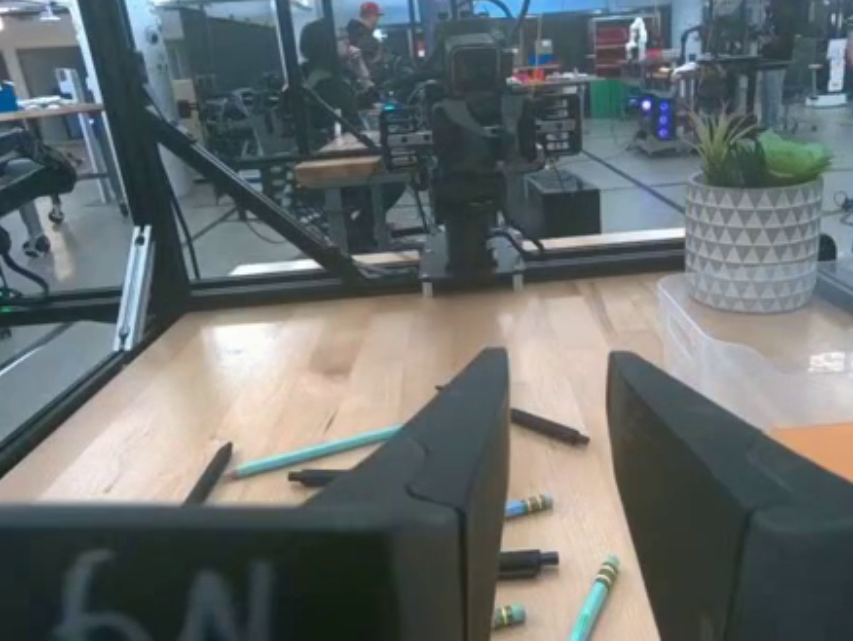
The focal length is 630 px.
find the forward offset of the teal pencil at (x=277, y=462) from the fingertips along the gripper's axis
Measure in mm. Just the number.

267

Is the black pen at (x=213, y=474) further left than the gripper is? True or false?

true

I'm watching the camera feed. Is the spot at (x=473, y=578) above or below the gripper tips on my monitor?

below

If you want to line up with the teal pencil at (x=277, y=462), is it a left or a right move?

left

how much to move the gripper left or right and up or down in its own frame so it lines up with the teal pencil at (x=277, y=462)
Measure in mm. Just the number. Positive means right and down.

-161, 210

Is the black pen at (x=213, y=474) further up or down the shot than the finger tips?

down

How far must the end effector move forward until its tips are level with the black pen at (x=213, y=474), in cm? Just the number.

25.5

